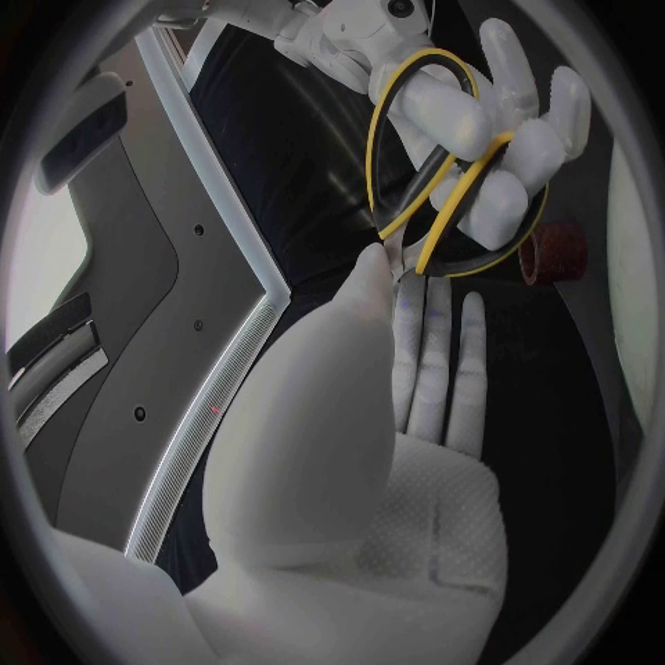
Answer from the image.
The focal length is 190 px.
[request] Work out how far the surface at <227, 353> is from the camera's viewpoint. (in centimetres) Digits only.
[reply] 127.7
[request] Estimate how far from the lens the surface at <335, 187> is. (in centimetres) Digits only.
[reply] 104.5
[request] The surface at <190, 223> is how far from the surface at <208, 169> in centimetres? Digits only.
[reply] 43.7
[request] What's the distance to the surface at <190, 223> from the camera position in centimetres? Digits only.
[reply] 106.2
